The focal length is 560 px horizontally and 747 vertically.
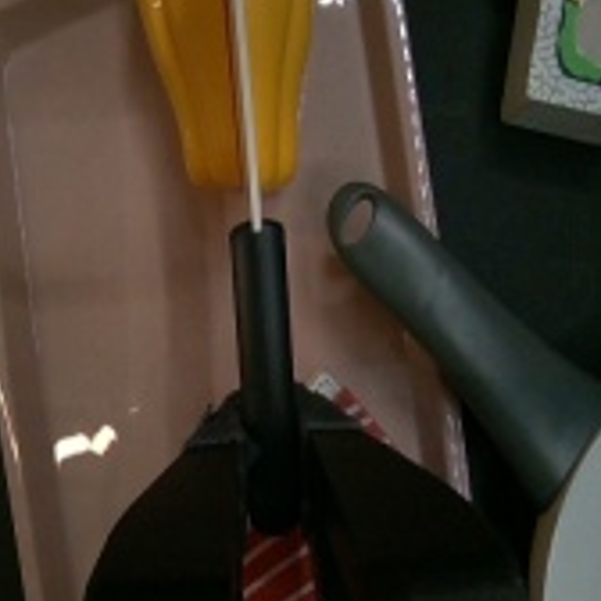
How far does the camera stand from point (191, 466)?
0.100 metres

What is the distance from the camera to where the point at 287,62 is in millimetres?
180

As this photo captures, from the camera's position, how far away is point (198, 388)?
0.201m

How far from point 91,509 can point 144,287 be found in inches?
2.53

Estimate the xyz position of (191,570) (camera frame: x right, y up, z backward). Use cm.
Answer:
(-1.5, -2.8, -7.5)

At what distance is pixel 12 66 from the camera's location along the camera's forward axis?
0.204m

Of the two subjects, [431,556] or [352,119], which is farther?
[352,119]

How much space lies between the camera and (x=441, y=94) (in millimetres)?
212

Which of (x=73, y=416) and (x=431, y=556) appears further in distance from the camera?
(x=73, y=416)

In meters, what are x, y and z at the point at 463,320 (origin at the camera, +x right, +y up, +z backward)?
(0.050, -0.005, -0.179)

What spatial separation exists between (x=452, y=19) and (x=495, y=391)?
10.3 cm

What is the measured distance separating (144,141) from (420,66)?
102mm

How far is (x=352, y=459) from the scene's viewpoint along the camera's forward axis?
0.332ft

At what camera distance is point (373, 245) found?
0.178 m

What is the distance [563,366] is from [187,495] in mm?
137

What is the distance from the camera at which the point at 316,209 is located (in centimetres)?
20.6

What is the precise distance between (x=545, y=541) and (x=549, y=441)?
2.3cm

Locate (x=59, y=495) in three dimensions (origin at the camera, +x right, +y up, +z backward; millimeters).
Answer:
(-88, -53, -195)

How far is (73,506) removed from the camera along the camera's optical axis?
0.196m

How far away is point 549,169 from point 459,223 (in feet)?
0.114
